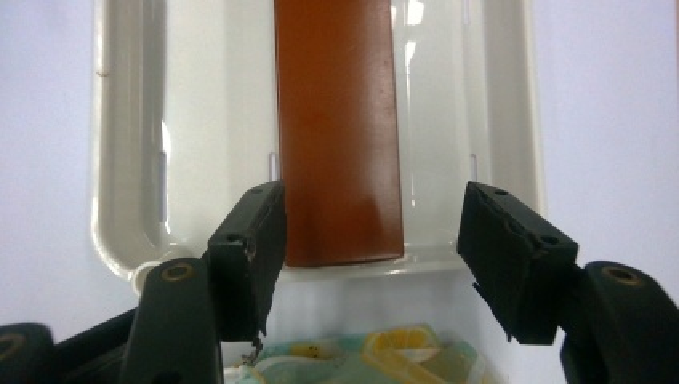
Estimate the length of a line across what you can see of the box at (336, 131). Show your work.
True size ≈ 4.7 cm
Opposite edges: (280, 134), (396, 128)
Size in the image = √((396 - 280)² + (134 - 128)²) = 116 px
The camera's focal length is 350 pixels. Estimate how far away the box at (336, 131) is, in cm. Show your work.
Depth = focal length · true size / size in the image = 350 · 4.7 / 116 = 14.2 cm
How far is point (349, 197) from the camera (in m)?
0.137
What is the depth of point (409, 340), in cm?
19.1
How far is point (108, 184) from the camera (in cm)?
14.0
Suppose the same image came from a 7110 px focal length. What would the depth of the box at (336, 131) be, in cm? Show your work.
Depth = focal length · true size / size in the image = 7110 · 4.7 / 116 = 288.1 cm
